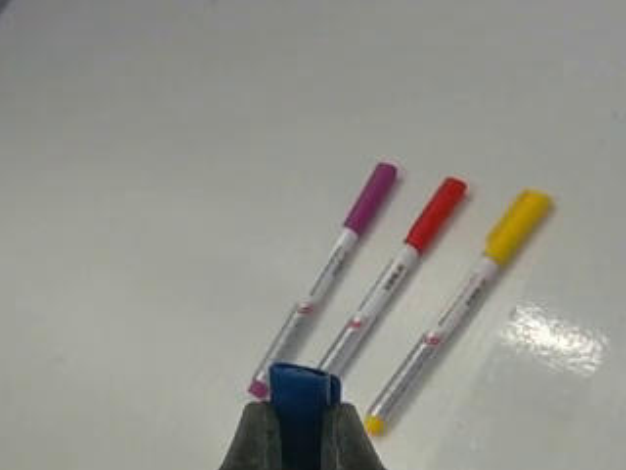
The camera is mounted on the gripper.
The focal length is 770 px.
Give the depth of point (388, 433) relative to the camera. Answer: Roughly 351 mm.
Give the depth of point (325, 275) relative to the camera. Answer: Roughly 401 mm.
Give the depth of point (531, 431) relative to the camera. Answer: Roughly 325 mm.
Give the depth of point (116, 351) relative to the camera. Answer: Roughly 447 mm.
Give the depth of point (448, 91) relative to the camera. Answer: Roughly 438 mm.
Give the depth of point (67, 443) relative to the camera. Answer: Roughly 430 mm.
